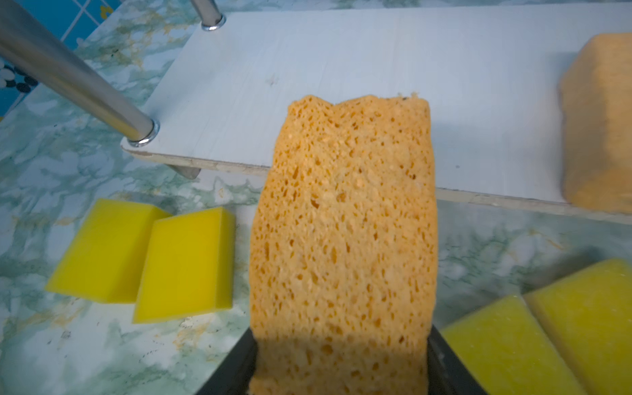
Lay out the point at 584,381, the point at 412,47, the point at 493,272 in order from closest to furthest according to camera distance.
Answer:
1. the point at 584,381
2. the point at 493,272
3. the point at 412,47

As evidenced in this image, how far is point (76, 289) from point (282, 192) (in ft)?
0.81

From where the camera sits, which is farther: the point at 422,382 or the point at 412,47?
the point at 412,47

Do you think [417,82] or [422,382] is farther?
[417,82]

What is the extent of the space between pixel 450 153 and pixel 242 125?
0.17 meters

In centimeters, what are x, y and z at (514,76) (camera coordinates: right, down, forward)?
(16.2, -9.3, 17.0)

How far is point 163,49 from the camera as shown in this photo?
0.41 metres

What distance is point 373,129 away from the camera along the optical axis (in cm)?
8.7

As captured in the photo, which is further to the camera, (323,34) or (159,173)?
(159,173)

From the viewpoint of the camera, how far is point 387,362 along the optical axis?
68mm

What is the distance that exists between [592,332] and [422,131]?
0.600 feet

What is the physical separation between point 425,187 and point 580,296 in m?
0.17

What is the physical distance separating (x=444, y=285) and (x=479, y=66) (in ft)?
0.58

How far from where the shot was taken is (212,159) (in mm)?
199

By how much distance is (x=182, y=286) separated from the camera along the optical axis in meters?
0.20

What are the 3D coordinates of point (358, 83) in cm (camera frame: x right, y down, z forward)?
(4.0, -9.6, 20.1)

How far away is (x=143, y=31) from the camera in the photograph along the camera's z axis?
0.45m

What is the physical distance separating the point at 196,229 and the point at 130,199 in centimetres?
12.9

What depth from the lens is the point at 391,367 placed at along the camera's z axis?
0.07 meters

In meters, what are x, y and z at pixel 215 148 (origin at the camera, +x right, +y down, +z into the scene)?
(-0.085, -0.040, 0.203)

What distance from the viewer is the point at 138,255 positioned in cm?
22.9

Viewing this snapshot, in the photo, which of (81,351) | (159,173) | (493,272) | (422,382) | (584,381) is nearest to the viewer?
(422,382)

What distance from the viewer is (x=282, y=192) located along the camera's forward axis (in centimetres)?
8.6
